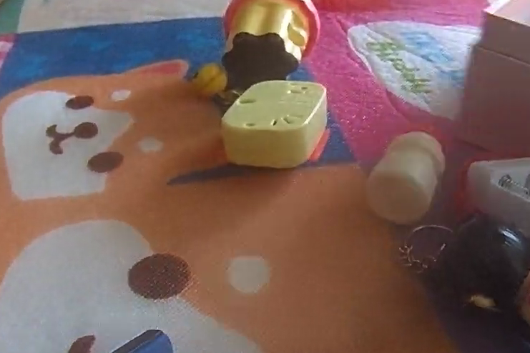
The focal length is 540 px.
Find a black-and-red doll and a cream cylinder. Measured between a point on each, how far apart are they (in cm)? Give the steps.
Black-and-red doll: at (525, 281), depth ≈ 16.8 cm
Cream cylinder: at (407, 178), depth ≈ 20.0 cm
Offset across the image ≈ 5.0 cm
Depth offset = 20.0 - 16.8 = 3.2 cm
Straight-line distance = √(offset across the image² + depth offset²) = √(5.0² + 3.2²) = 5.9 cm
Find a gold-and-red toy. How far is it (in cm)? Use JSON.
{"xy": [275, 21], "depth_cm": 26.9}
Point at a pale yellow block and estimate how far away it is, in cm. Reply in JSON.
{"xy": [275, 124], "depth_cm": 21.9}
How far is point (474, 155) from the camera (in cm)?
25.8
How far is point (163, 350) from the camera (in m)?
0.13
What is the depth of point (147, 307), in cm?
17.2
